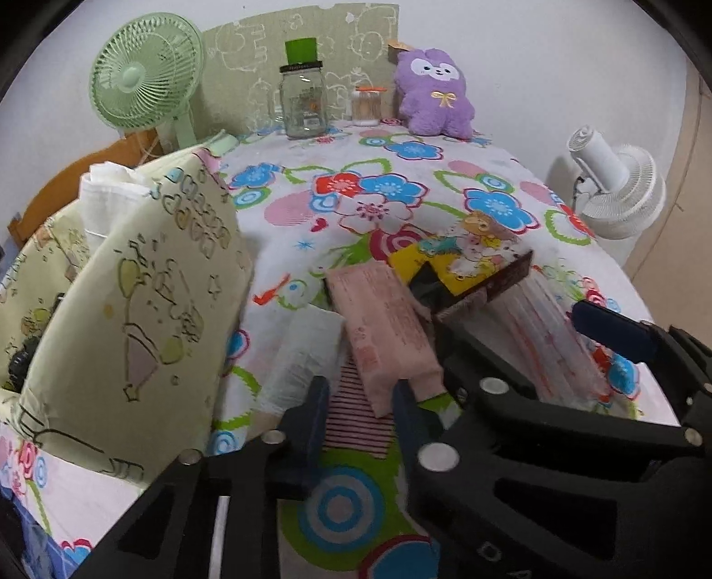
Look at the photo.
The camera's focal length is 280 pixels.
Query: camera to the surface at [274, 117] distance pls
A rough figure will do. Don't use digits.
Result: Fifty-one centimetres.
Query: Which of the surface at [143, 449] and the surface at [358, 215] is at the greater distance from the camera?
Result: The surface at [358, 215].
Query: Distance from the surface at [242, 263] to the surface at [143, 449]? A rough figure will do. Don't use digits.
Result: Thirteen centimetres.
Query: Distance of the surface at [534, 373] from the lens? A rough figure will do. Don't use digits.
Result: Thirteen centimetres.
